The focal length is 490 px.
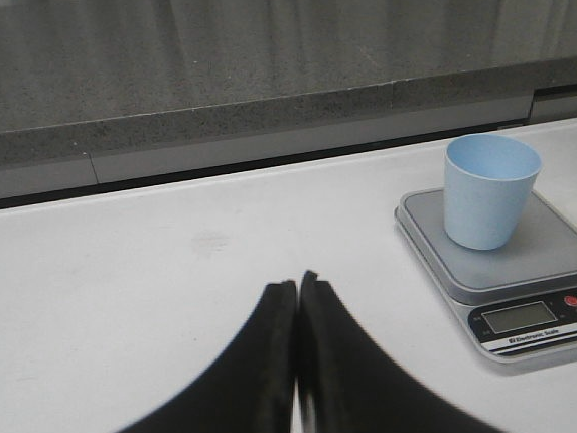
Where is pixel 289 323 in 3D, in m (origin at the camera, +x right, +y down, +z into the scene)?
(0.000, 0.022, 0.102)

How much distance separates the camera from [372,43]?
0.725 meters

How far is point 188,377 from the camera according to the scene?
39.6 centimetres

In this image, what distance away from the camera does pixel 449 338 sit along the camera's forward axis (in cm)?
41.1

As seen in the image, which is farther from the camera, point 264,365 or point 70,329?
point 70,329

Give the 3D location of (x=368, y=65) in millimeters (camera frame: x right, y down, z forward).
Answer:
(106, -201, 653)

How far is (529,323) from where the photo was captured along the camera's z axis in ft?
1.300

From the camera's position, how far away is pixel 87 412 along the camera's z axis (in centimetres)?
37.7

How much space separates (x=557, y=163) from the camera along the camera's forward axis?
0.615m

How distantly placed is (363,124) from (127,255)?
335 mm

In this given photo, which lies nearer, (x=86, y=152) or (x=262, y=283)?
(x=262, y=283)

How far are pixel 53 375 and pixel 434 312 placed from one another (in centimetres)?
31.9

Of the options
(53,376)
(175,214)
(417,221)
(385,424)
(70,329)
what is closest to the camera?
(385,424)

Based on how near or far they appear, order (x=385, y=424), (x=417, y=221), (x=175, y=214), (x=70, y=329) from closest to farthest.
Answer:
(x=385, y=424) < (x=70, y=329) < (x=417, y=221) < (x=175, y=214)

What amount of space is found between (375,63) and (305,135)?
0.140 m

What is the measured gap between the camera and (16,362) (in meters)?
0.416

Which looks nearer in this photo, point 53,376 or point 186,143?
point 53,376

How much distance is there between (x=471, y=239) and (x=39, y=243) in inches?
17.34

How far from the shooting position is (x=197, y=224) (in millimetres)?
554

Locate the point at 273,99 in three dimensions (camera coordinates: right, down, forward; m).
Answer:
(-0.018, -0.140, 0.584)

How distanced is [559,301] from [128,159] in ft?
1.571

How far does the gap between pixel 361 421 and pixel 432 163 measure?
602 mm

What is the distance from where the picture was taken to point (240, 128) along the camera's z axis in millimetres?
597
